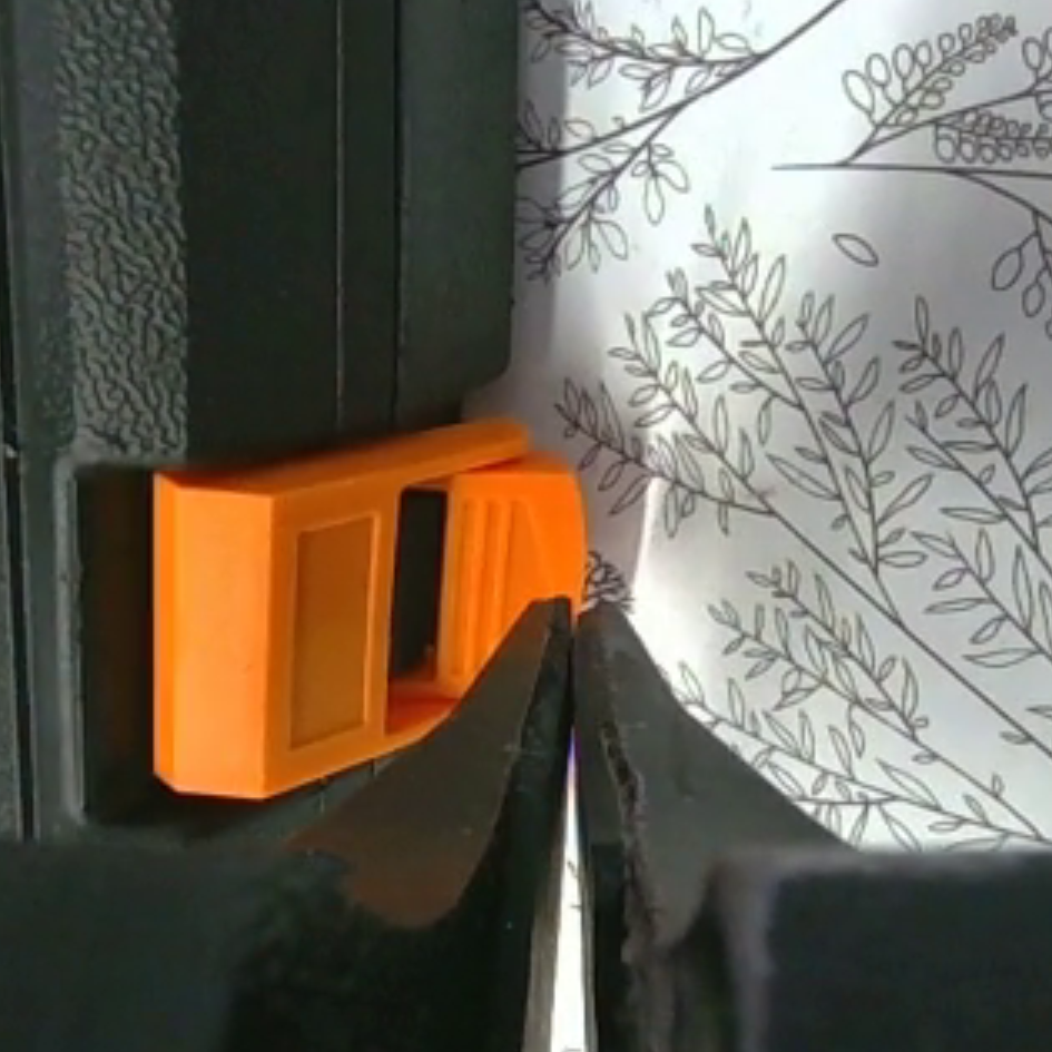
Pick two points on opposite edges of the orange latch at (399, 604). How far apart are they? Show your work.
True span ≈ 5.0 cm
Opposite edges: (156, 645), (581, 574)
Apparent span = √((581 - 156)² + (645 - 574)²) = 431 px
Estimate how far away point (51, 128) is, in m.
0.119
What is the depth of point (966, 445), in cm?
14.8
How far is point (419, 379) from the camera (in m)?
0.151
